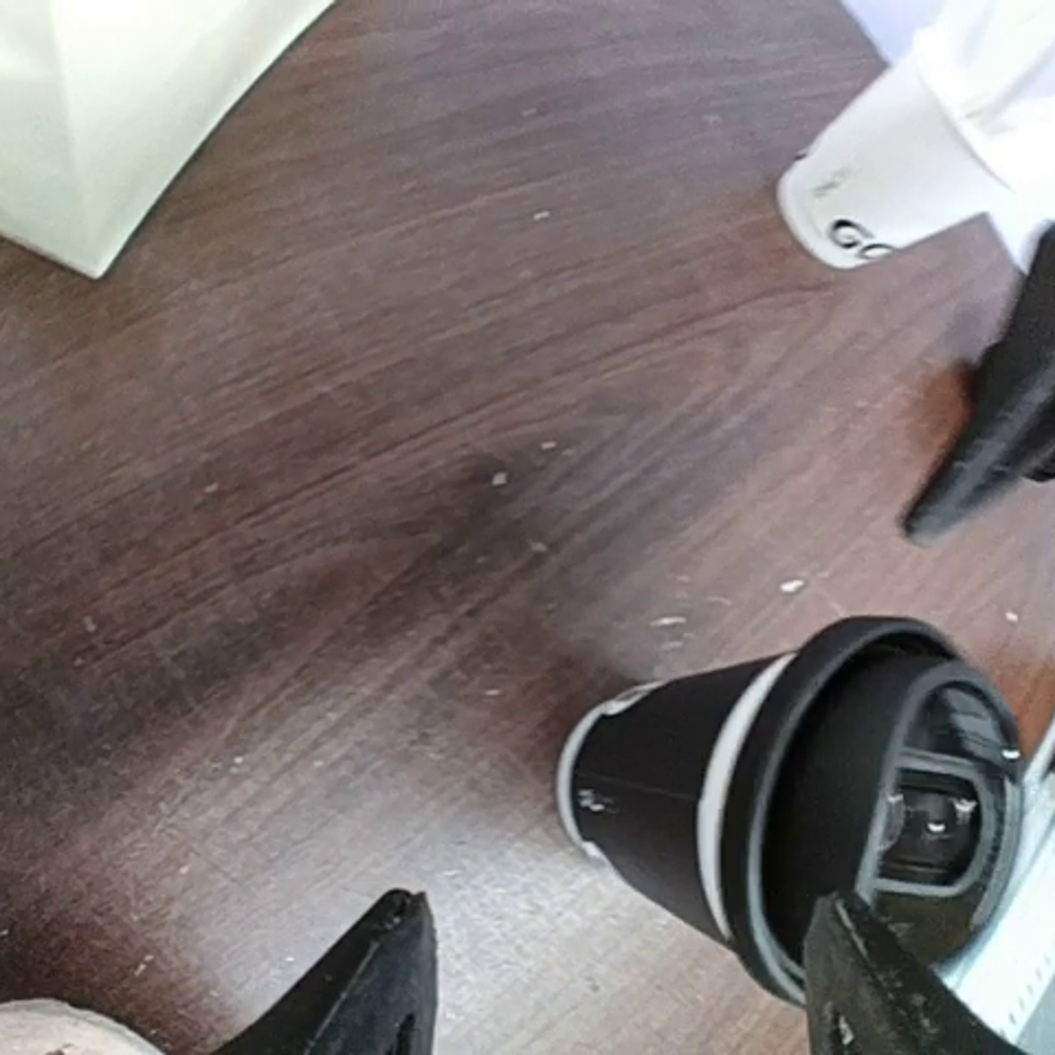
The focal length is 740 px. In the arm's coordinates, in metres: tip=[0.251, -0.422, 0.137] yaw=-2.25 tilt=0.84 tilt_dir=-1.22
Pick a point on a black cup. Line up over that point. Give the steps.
Black cup: pixel (847, 763)
Where the gripper would land: (408, 831)
Gap right in the image ≈ 0.050 m
Gap up in the image ≈ 0.022 m
Image right, in the arm's axes = (cos(yaw), sin(yaw)) = (cos(-2.25), sin(-2.25)) = (-0.628, -0.778)
Image up, in the arm's axes = (-sin(yaw), cos(yaw)) = (0.778, -0.628)
Move = gap right × image right + gap up × image up = 0.050 × (-0.628, -0.778) + 0.022 × (0.778, -0.628) = (-0.014, -0.053) m
New position = tip + move = (0.251, -0.422) + (-0.014, -0.053) = (0.237, -0.475) m
Length of the move = √((-0.014)² + (-0.053)²) = 0.055 m
Already lined up (within 0.02 m)? 0.055 ≥ 0.02, so no
